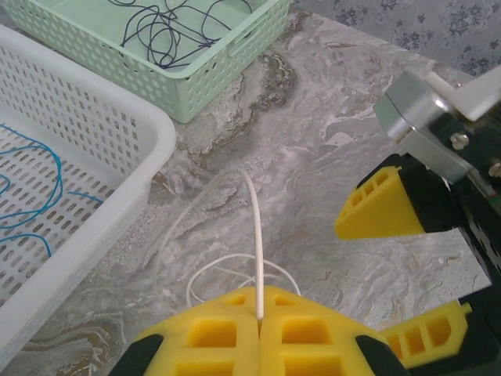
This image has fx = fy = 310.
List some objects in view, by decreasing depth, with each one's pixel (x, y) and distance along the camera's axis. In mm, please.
dark purple cable: [149, 23], 450 mm
green plastic basket: [90, 33], 314 mm
blue cable: [50, 202], 300 mm
white plastic basket: [109, 142], 288 mm

